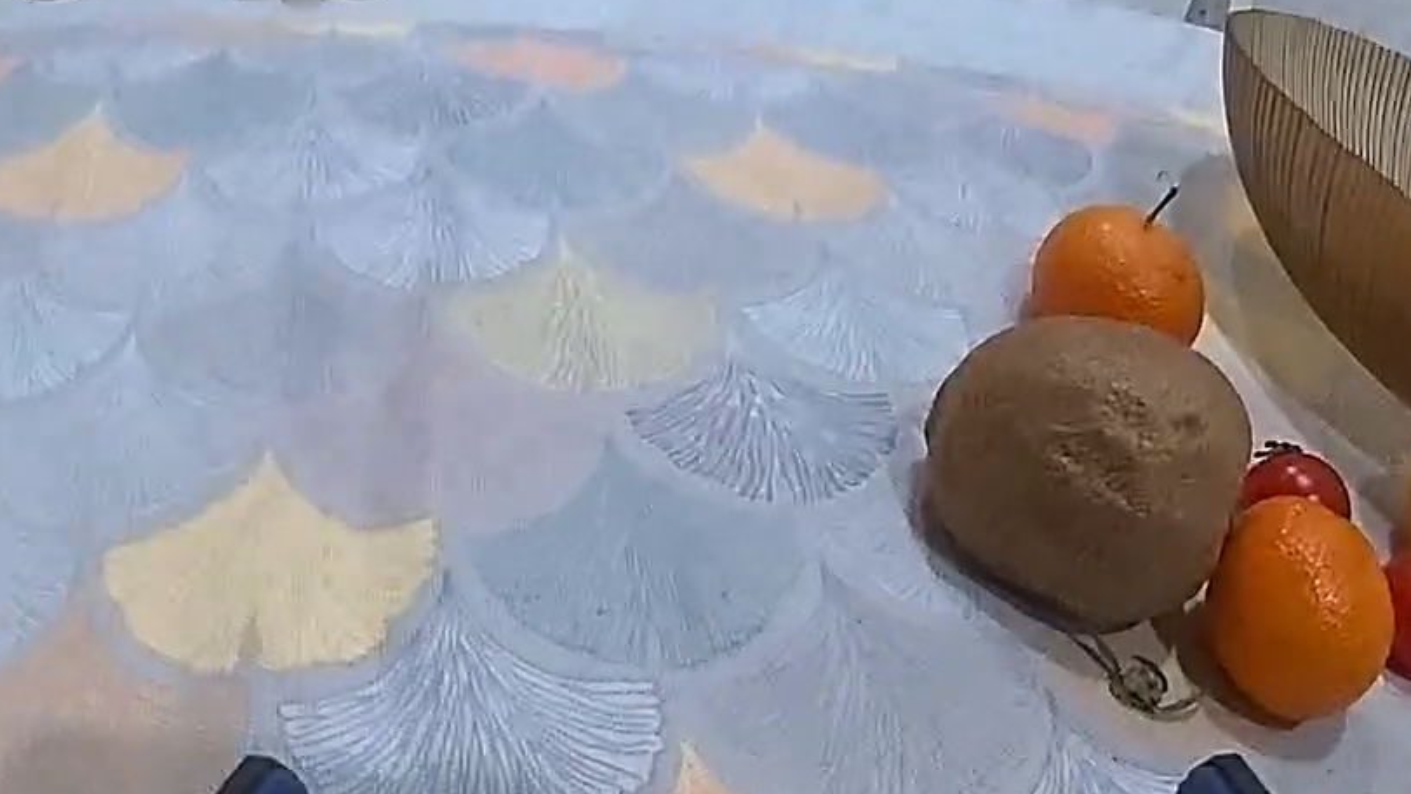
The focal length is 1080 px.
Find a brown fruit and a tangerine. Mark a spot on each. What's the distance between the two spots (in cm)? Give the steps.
Brown fruit: at (1088, 448), depth ≈ 17.2 cm
Tangerine: at (1302, 606), depth ≈ 16.9 cm
Offset in the image plane ≈ 4.9 cm
Depth offset = 17.2 - 16.9 = 0.3 cm
Total distance = √(offset in the image plane² + depth offset²) = √(4.9² + 0.3²) = 4.9 cm
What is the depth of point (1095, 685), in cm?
18.4
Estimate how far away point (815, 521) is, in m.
0.20
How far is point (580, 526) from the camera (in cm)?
18.6
